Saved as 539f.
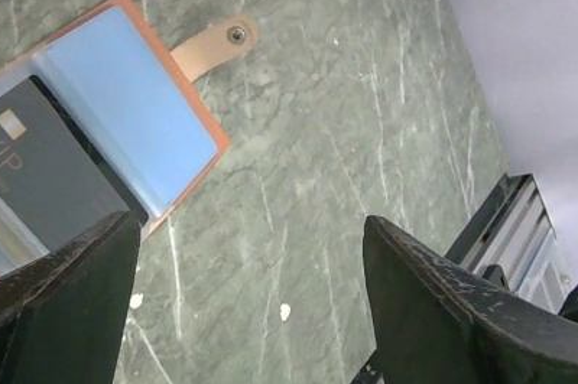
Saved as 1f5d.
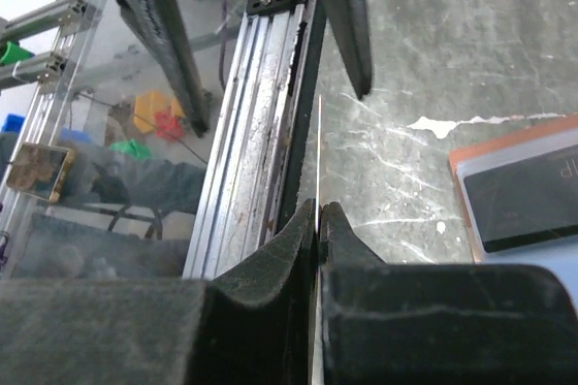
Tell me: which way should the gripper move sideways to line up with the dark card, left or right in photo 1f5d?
right
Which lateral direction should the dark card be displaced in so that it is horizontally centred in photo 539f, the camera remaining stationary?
right
